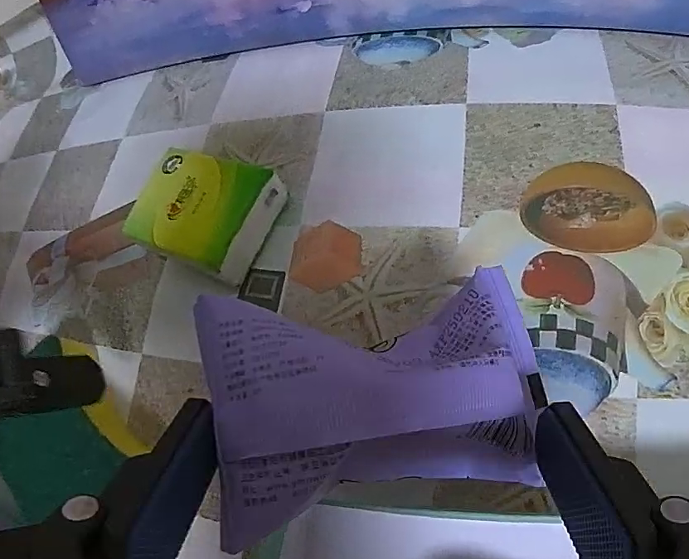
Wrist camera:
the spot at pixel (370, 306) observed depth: 189 mm
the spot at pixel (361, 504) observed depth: 153 mm
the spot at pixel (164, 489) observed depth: 81 mm
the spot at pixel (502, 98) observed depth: 206 mm
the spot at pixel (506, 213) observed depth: 186 mm
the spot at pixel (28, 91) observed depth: 361 mm
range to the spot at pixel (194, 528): 175 mm
